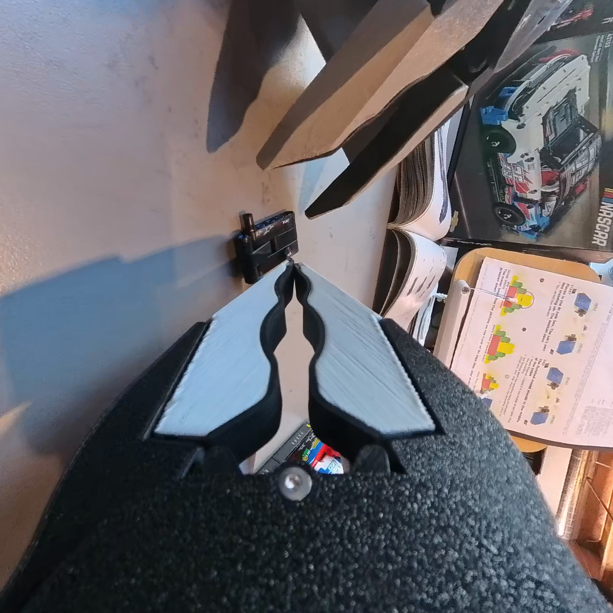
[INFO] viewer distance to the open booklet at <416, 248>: 312 millimetres
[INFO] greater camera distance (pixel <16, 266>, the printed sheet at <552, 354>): The printed sheet at <552, 354>
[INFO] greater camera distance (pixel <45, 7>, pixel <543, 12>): Pixel <543, 12>
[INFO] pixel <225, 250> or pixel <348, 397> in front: Pixel <348, 397>
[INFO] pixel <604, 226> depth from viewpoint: 477 millimetres
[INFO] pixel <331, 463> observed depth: 235 millimetres
